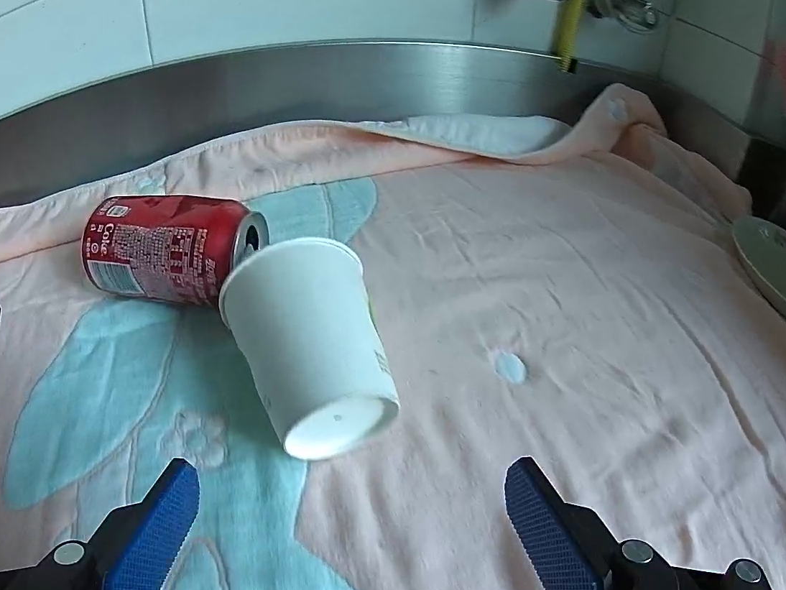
* **breadth of the white paper cup (inches):** 2.2
* **viewer distance to the red Coke can (inches):** 8.7
* **the white paper cup major axis length (inches):** 3.9
* **range the white paper cup @ (296, 305) to the red Coke can @ (176, 246) (inches):** 3.4
